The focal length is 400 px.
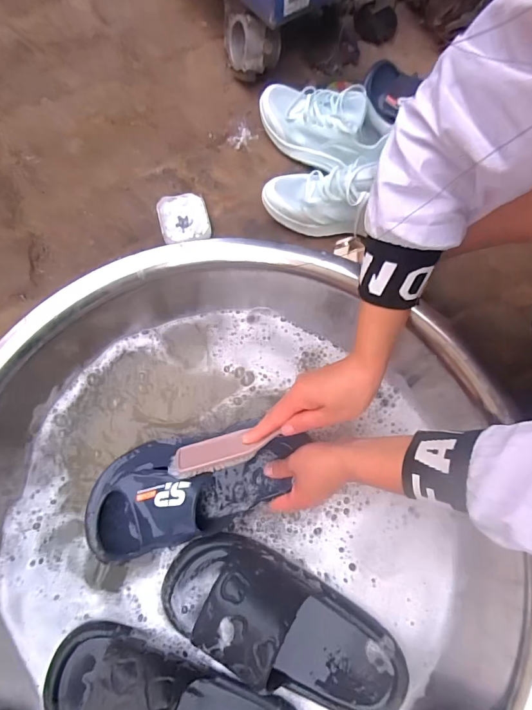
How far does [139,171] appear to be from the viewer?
67.8 centimetres

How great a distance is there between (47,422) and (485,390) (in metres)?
0.51

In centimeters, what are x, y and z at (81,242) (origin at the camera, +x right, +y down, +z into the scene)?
(-29.2, -17.8, 64.0)

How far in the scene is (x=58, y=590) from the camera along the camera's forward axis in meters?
0.44

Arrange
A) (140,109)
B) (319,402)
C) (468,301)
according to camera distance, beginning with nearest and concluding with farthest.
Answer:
1. (319,402)
2. (468,301)
3. (140,109)

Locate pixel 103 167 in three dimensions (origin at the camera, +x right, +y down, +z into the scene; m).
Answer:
(-0.273, -0.314, 0.678)

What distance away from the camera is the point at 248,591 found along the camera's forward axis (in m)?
0.41

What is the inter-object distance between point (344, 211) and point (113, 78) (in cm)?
51.4

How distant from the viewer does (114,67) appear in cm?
74.4

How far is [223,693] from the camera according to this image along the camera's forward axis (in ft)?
1.35

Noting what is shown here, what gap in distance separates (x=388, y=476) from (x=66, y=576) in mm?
369

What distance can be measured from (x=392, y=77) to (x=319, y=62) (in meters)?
0.14

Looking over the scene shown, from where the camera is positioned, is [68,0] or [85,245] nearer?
[85,245]

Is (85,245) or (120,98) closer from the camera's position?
(85,245)

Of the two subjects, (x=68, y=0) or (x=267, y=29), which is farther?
(x=68, y=0)

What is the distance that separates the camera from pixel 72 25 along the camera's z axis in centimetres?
75.7

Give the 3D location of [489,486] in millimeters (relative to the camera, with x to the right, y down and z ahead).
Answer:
(173, 101, 312)

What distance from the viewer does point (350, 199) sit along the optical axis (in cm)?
57.4

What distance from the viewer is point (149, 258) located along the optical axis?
1.510ft

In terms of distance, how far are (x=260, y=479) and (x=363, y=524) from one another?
13.3 centimetres

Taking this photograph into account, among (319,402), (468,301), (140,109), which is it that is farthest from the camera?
(140,109)

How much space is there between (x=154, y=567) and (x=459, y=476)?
1.121 ft

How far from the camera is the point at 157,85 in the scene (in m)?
0.73
